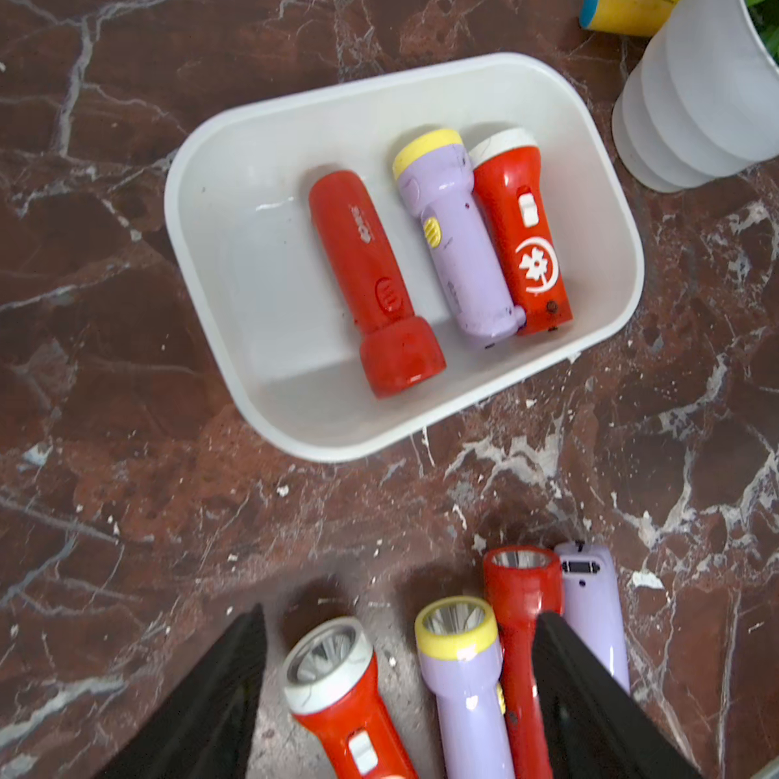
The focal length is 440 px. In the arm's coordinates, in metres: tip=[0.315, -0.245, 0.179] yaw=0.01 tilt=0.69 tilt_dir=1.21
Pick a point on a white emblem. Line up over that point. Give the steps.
White emblem: at (537, 263)
Where the gripper would land: (316, 529)
Error right in the picture ~ 0.131 m
Error up in the picture ~ 0.152 m
Picture right, in the arm's axes = (cos(yaw), sin(yaw)) = (cos(0.01), sin(0.01)) = (1.000, 0.010)
Picture up, in the arm's axes = (-sin(yaw), cos(yaw)) = (-0.010, 1.000)
Move = error right * picture right + error up * picture up = 0.131 * (1.000, 0.010) + 0.152 * (-0.010, 1.000) = (0.129, 0.153) m
Target = tip + move = (0.315, -0.245) + (0.129, 0.153) = (0.444, -0.092) m
Distance to move = sqrt(0.129**2 + 0.153**2) = 0.200 m
Lined up before moving (within 0.02 m)? 0.200 >= 0.02, so no
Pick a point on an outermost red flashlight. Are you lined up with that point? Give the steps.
Outermost red flashlight: at (403, 358)
Where the gripper would land: (316, 529)
Error right in the picture ~ 0.040 m
Error up in the picture ~ 0.087 m
Picture right, in the arm's axes = (cos(yaw), sin(yaw)) = (cos(0.01), sin(0.01)) = (1.000, 0.010)
Picture up, in the arm's axes = (-sin(yaw), cos(yaw)) = (-0.010, 1.000)
Move = error right * picture right + error up * picture up = 0.040 * (1.000, 0.010) + 0.087 * (-0.010, 1.000) = (0.039, 0.087) m
Target = tip + move = (0.315, -0.245) + (0.039, 0.087) = (0.354, -0.158) m
Distance to move = sqrt(0.039**2 + 0.087**2) = 0.095 m
Lined up (within 0.02 m)? 0.095 >= 0.02, so no
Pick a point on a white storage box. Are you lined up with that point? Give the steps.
White storage box: at (247, 166)
Where the gripper would land: (316, 529)
Error right in the picture ~ -0.044 m
Error up in the picture ~ 0.180 m
Picture right, in the arm's axes = (cos(yaw), sin(yaw)) = (cos(0.01), sin(0.01)) = (1.000, 0.010)
Picture up, in the arm's axes = (-sin(yaw), cos(yaw)) = (-0.010, 1.000)
Move = error right * picture right + error up * picture up = -0.044 * (1.000, 0.010) + 0.180 * (-0.010, 1.000) = (-0.046, 0.180) m
Target = tip + move = (0.315, -0.245) + (-0.046, 0.180) = (0.269, -0.065) m
Distance to move = sqrt((-0.046)**2 + 0.180**2) = 0.186 m
Lined up (within 0.02 m)? 0.186 >= 0.02, so no
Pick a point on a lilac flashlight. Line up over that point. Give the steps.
Lilac flashlight: at (433, 171)
Where the gripper would land: (316, 529)
Error right in the picture ~ 0.058 m
Error up in the picture ~ 0.193 m
Picture right, in the arm's axes = (cos(yaw), sin(yaw)) = (cos(0.01), sin(0.01)) = (1.000, 0.010)
Picture up, in the arm's axes = (-sin(yaw), cos(yaw)) = (-0.010, 1.000)
Move = error right * picture right + error up * picture up = 0.058 * (1.000, 0.010) + 0.193 * (-0.010, 1.000) = (0.056, 0.194) m
Target = tip + move = (0.315, -0.245) + (0.056, 0.194) = (0.371, -0.051) m
Distance to move = sqrt(0.056**2 + 0.194**2) = 0.202 m
Lined up before moving (within 0.02 m)? 0.202 >= 0.02, so no
